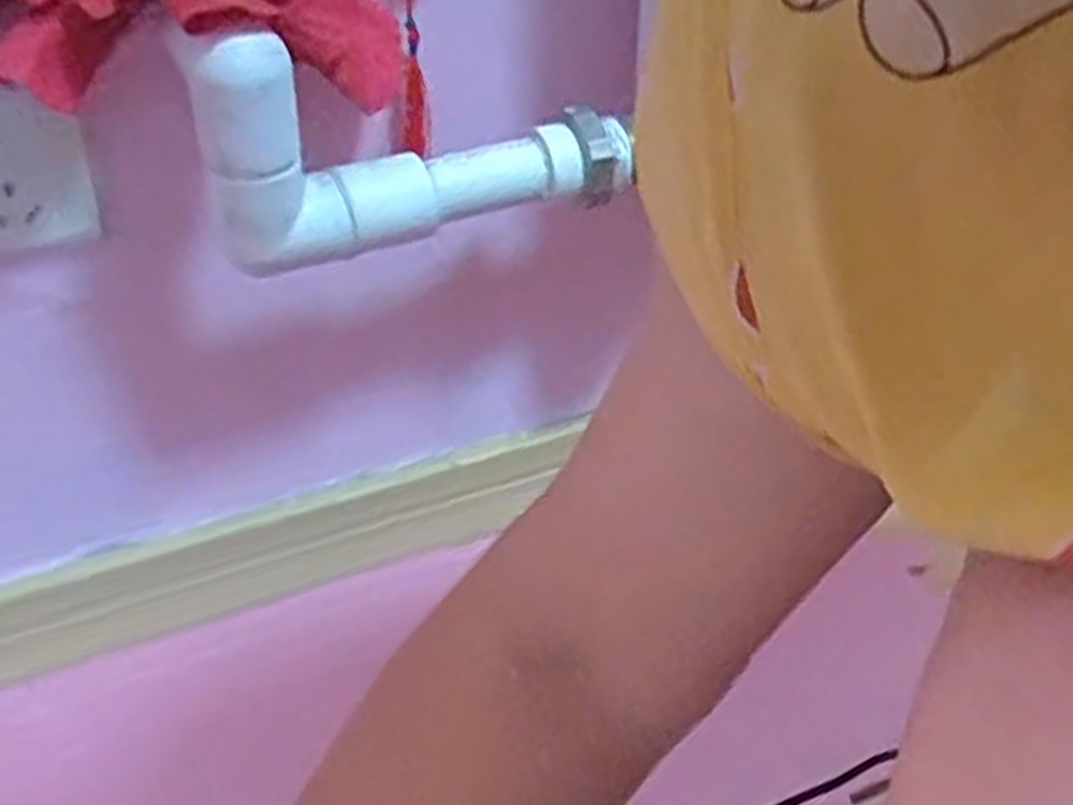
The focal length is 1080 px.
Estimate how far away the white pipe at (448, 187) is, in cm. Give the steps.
Opposite edges: (216, 220), (628, 127)
Physical span ≈ 19.1 cm
Span in the image = √((628 - 216)² + (220 - 127)²) = 422 px
Distance from the camera = focal length · physical span / span in the image = 1080 · 19.1 / 422 = 48.9 cm
